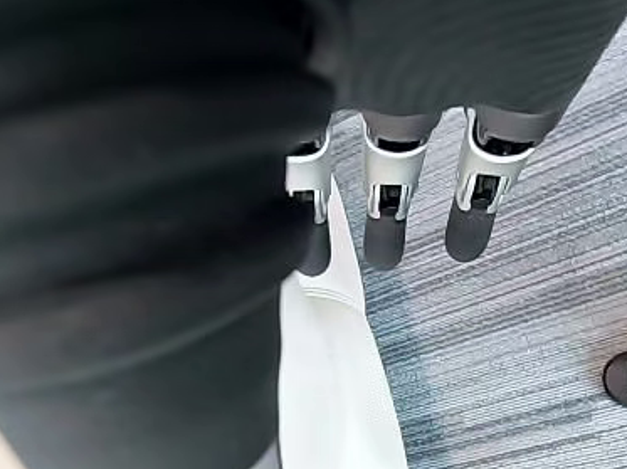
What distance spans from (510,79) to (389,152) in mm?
64

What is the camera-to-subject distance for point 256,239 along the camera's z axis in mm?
61

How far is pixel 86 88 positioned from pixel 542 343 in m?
0.580

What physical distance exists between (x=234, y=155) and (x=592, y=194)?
59.6 centimetres

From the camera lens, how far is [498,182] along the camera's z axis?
0.483 feet

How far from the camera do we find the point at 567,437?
0.506 metres

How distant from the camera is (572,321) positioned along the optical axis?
533 millimetres

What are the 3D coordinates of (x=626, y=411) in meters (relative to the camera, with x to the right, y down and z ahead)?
(0.327, 0.183, 0.490)

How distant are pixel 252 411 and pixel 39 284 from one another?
2.8cm

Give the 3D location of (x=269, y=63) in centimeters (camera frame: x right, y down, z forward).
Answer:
(-0.4, -1.8, 5.8)

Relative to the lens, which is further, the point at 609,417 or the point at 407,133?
the point at 609,417

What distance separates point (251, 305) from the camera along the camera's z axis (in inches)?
2.45

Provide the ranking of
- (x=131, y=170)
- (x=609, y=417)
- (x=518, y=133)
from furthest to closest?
1. (x=609, y=417)
2. (x=518, y=133)
3. (x=131, y=170)

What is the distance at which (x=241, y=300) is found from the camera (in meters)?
0.061

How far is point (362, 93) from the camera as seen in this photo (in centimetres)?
8.5

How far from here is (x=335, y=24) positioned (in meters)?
0.066

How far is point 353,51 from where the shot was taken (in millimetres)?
74

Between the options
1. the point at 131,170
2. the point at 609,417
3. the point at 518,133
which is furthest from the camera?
the point at 609,417

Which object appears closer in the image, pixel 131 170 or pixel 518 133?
pixel 131 170

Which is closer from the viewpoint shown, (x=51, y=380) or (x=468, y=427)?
(x=51, y=380)

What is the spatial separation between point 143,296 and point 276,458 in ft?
0.099

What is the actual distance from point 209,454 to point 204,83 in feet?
0.134

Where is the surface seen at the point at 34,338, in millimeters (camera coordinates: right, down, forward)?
(-28, 11, 52)
